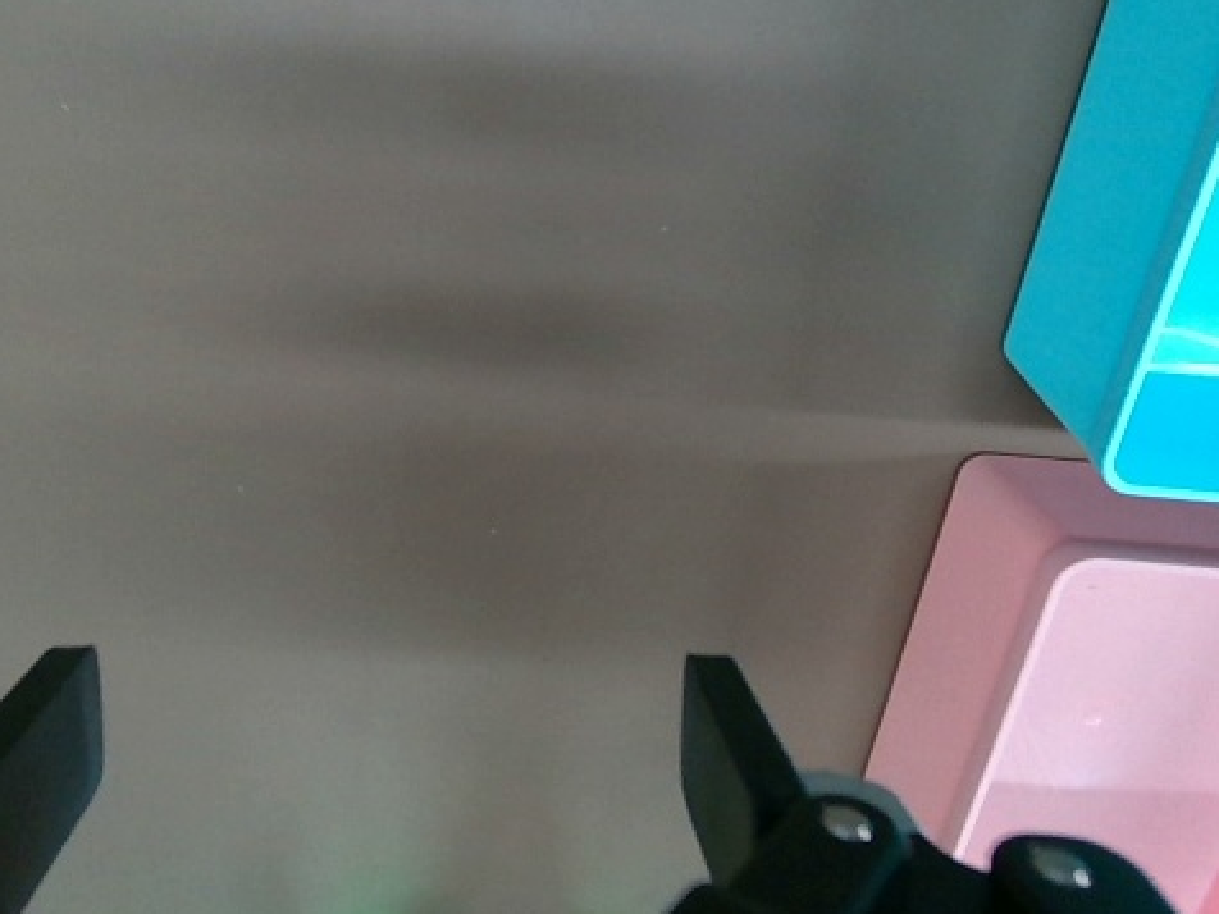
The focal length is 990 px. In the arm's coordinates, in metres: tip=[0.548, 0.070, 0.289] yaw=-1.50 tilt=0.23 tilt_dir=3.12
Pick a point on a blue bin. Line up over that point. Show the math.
Blue bin: at (1146, 318)
Going straight down, the gripper lands at: (449, 228)
Gap right in the image ~ 0.250 m
Gap up in the image ~ -0.009 m
Image right, in the arm's axes = (cos(yaw), sin(yaw)) = (cos(-1.50), sin(-1.50)) = (0.071, -0.997)
Image up, in the arm's axes = (-sin(yaw), cos(yaw)) = (0.997, 0.071)
Move = gap right * image right + gap up * image up = 0.250 * (0.071, -0.997) + (-0.009) * (0.997, 0.071) = (0.009, -0.250) m
Goal = tip + move = (0.548, 0.070) + (0.009, -0.250) = (0.557, -0.180) m
Length of the move = sqrt(0.009**2 + (-0.250)**2) = 0.250 m
Lined up before moving (within 0.02 m)? 0.250 >= 0.02, so no
